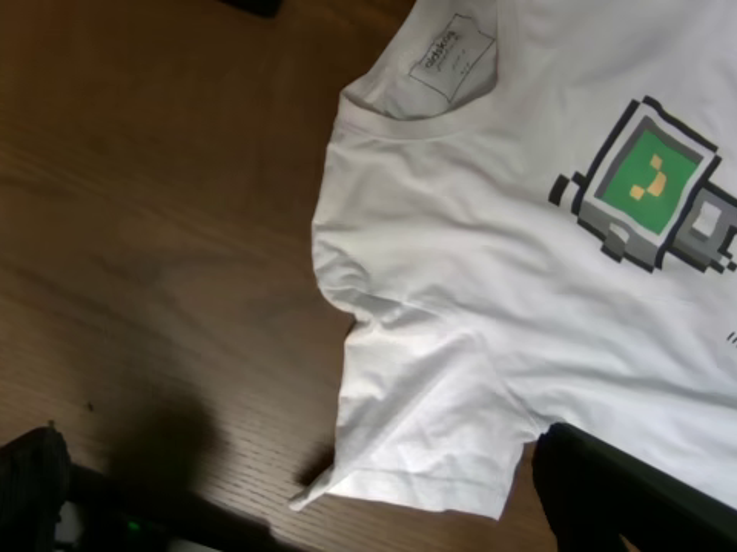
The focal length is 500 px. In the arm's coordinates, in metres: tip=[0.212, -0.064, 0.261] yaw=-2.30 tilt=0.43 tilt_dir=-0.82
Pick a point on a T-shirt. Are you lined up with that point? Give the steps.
T-shirt: pixel (553, 224)
Where the gripper would land: (285, 311)
Offset right in the picture ≈ 0.190 m
Offset up in the picture ≈ 0.065 m
Picture right, in the arm's axes = (cos(yaw), sin(yaw)) = (cos(-2.30), sin(-2.30)) = (-0.666, -0.746)
Picture up, in the arm's axes = (-sin(yaw), cos(yaw)) = (0.746, -0.666)
Move = offset right * picture right + offset up * picture up = 0.190 * (-0.666, -0.746) + 0.065 * (0.746, -0.666) = (-0.078, -0.185) m
New position = tip + move = (0.212, -0.064) + (-0.078, -0.185) = (0.134, -0.249) m
Distance to move = sqrt((-0.078)^2 + (-0.185)^2) = 0.201 m
Lined up (within 0.02 m)? 0.201 >= 0.02, so no
